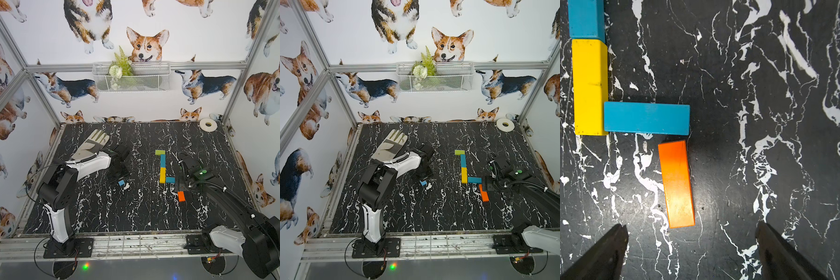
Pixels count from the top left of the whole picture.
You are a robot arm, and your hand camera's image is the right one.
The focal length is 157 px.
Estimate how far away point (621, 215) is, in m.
0.191
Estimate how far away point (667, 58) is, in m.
0.172
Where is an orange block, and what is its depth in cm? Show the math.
Position in the image: (676, 184)
Edges: (671, 142), (683, 227)
Size in pixels = √((683 - 671)² + (227 - 142)²) = 86 px
Physical size ≈ 8.9 cm
Distance from the camera = focal length · physical size / size in pixels = 157 · 8.9 / 86 = 16.2 cm
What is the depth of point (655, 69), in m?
0.173
